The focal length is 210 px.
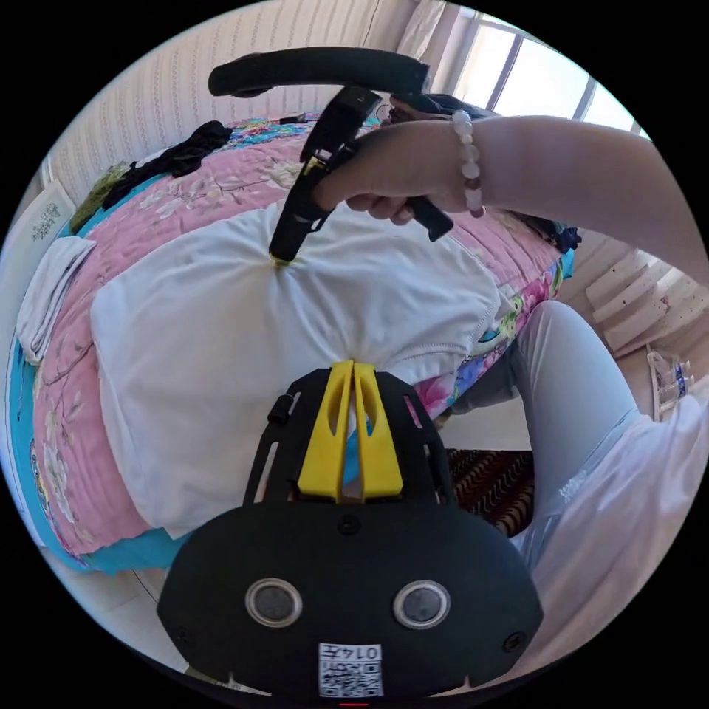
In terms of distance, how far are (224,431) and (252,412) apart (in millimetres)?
29

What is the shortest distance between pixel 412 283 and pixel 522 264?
317 millimetres

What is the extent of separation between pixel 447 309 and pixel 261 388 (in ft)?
0.640

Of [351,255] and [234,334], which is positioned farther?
[351,255]

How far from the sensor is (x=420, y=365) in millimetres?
197

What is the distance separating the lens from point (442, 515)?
46 mm

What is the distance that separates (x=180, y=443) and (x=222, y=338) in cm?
9.6

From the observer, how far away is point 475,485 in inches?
12.91

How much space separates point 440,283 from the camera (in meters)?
0.214

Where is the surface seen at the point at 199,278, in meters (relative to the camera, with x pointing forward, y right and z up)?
(0.169, -0.162, 0.086)

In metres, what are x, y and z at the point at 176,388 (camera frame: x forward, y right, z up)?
(0.136, -0.152, -0.023)

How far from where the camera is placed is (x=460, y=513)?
4.6 centimetres

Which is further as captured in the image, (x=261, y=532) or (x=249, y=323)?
(x=249, y=323)

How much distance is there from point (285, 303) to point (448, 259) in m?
0.201

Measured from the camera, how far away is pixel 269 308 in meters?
0.174

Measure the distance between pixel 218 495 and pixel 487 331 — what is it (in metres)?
0.360

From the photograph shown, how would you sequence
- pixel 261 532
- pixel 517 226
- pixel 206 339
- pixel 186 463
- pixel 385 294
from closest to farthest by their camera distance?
pixel 261 532 < pixel 186 463 < pixel 206 339 < pixel 385 294 < pixel 517 226

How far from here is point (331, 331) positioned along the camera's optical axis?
0.180m

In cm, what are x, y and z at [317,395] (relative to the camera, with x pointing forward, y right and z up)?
(9.5, -1.8, -1.6)

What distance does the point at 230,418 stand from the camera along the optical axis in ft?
0.473

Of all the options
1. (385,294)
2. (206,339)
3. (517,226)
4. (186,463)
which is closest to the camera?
(186,463)

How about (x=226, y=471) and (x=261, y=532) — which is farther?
(x=226, y=471)

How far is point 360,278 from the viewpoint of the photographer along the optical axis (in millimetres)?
198
